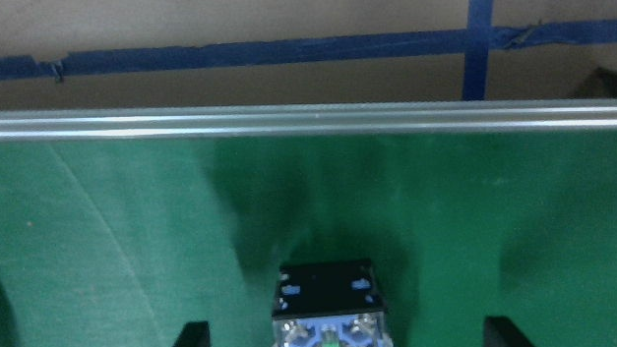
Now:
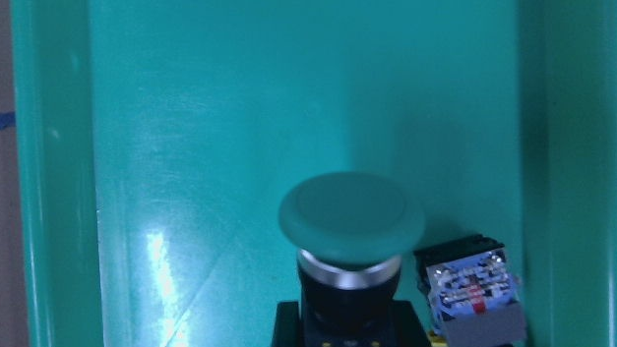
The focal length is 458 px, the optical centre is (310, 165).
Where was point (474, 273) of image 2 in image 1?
moved
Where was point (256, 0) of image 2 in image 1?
out of view
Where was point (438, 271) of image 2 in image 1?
moved
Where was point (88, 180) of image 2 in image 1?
out of view
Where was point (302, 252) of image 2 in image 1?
out of view
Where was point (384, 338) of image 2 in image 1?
moved
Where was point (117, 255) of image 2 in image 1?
out of view
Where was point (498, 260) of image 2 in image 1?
moved
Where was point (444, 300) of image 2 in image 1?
moved
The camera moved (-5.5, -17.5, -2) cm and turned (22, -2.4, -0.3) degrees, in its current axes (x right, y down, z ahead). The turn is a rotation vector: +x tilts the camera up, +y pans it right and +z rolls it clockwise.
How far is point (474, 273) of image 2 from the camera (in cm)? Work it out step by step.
Same point in image 1: it moved, so can't triangulate
Depth ≈ 17.9 cm
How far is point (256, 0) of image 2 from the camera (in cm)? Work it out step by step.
Same point in image 1: out of view, so can't triangulate
Depth ≈ 20.8 cm
